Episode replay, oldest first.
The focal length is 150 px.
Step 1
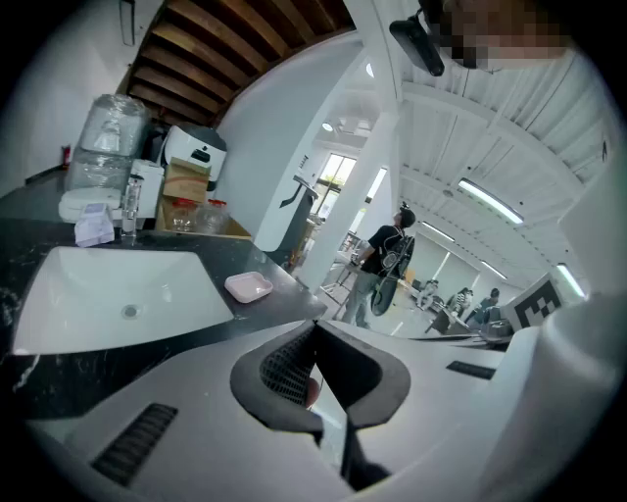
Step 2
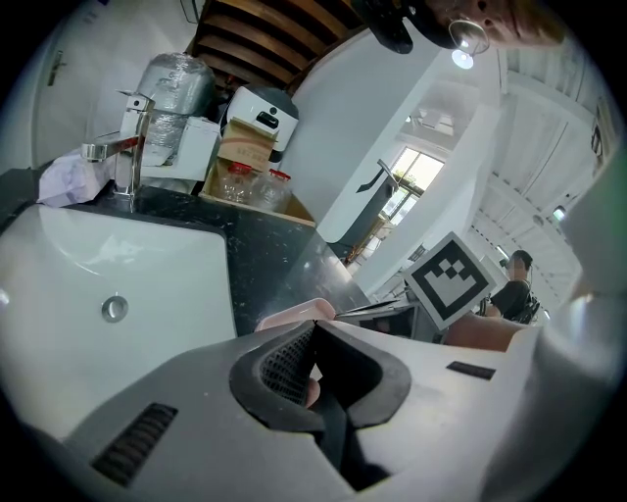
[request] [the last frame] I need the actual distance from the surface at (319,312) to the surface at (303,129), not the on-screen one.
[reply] approx. 53.8 inches
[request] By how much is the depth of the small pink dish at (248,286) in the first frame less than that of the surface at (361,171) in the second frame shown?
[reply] 10.4 inches
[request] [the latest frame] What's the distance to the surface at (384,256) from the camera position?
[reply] approx. 53.9 inches
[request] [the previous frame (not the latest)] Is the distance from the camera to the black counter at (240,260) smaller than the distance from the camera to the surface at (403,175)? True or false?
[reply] true
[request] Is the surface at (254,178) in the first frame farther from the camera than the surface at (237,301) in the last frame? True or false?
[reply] true
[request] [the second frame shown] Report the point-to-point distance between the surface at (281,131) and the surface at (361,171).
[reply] approx. 28.8 inches
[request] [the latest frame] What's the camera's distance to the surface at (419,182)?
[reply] approx. 174.1 inches
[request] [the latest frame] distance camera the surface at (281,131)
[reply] approx. 36.7 inches
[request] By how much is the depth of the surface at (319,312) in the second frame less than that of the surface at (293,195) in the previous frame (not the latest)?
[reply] 32.5 inches
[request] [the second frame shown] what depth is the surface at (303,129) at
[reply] approx. 40.7 inches
